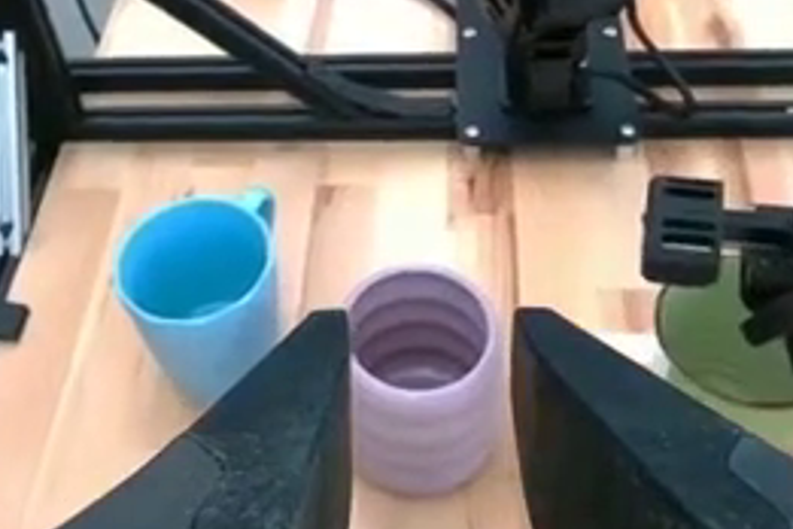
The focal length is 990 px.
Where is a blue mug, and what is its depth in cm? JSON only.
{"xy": [195, 250], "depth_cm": 58.0}
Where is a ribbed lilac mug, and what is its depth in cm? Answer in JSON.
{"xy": [426, 351], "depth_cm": 53.0}
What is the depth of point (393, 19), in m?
0.817
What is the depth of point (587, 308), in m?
0.610
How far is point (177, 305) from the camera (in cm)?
58.6
